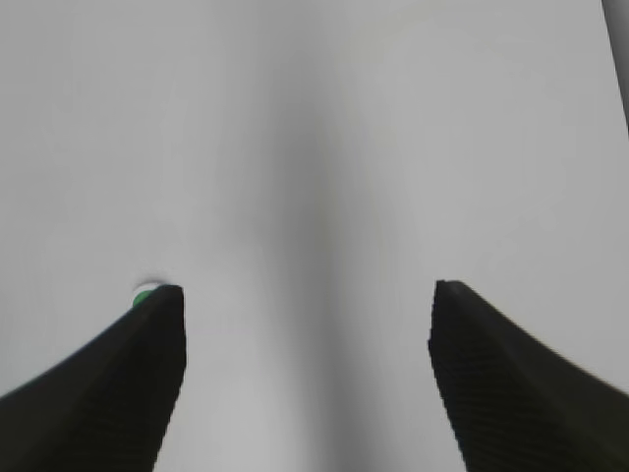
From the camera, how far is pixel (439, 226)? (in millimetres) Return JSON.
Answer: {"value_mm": 367}
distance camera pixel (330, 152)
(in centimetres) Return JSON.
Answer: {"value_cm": 36.5}
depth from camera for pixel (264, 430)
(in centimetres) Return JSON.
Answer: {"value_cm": 34.6}
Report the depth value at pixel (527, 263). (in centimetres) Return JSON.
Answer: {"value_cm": 37.0}
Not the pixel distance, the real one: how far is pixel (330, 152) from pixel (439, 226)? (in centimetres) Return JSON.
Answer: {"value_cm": 10.0}
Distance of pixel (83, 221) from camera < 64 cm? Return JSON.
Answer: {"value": true}
